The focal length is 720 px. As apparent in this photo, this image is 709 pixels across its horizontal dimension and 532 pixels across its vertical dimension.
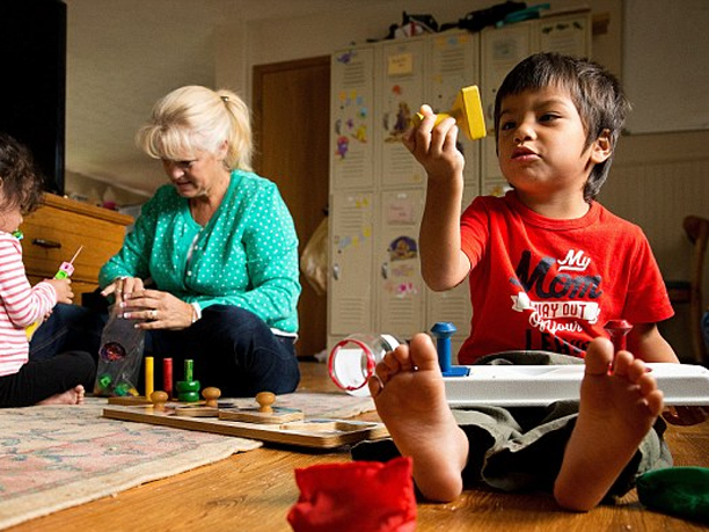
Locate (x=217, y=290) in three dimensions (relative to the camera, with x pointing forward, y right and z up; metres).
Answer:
(1.72, -0.33, -0.06)

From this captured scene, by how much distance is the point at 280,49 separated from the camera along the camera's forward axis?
430cm

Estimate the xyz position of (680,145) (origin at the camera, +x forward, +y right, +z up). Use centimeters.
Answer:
(367, 162, 60)

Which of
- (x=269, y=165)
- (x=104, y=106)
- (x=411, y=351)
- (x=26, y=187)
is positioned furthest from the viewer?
(x=104, y=106)

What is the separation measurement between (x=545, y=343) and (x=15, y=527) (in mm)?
649

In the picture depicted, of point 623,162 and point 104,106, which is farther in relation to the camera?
point 104,106

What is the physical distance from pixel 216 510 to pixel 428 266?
36 centimetres

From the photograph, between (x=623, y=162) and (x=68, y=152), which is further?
(x=68, y=152)

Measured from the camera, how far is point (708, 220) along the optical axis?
356cm

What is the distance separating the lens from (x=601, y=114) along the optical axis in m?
1.00

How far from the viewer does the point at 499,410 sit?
783 mm

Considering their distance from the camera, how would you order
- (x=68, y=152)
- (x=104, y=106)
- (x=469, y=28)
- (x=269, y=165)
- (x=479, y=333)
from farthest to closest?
(x=68, y=152)
(x=104, y=106)
(x=269, y=165)
(x=469, y=28)
(x=479, y=333)

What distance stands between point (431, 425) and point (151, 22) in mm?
4198

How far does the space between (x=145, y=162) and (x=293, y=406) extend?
22.7 feet

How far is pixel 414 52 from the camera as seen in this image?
360 cm

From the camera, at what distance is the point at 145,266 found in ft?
6.06

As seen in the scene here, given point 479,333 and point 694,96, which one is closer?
point 479,333

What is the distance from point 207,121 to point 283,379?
0.64 meters

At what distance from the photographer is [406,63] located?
11.8ft

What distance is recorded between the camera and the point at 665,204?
12.2 ft

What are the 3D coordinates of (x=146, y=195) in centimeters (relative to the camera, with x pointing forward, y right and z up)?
(998, -289, 98)

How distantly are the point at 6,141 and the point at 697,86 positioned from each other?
3.32m

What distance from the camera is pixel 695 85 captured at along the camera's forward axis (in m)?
3.65
